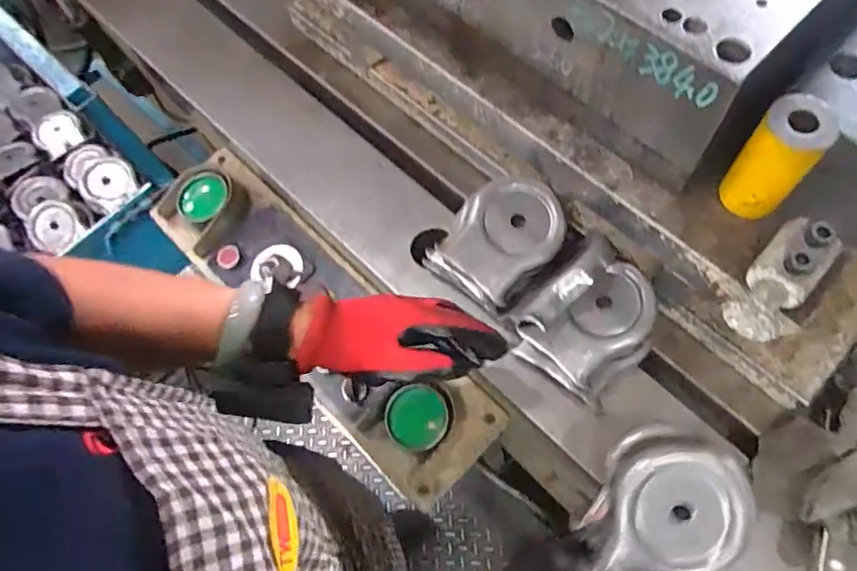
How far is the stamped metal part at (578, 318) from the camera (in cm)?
52.8
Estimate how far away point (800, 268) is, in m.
0.40
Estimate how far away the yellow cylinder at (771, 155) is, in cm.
43.6
